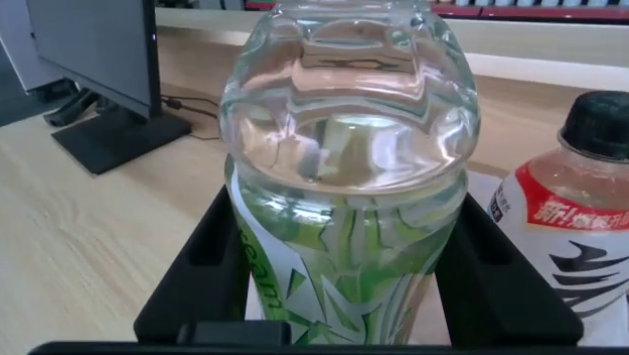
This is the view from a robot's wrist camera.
* **which nearer the spot at pixel [524, 337] or the spot at pixel [485, 102]:** the spot at pixel [524, 337]
* **farther from lens, the spot at pixel [167, 250] or the spot at pixel [604, 254]:** the spot at pixel [167, 250]
* **depth reading for the spot at pixel [502, 102]:** 40.6 centimeters
* **nearer of the spot at pixel [488, 311] and the spot at pixel [535, 102]:** the spot at pixel [488, 311]
* **dist the spot at pixel [524, 337] to the spot at pixel [488, 311]:** 0.8 centimeters
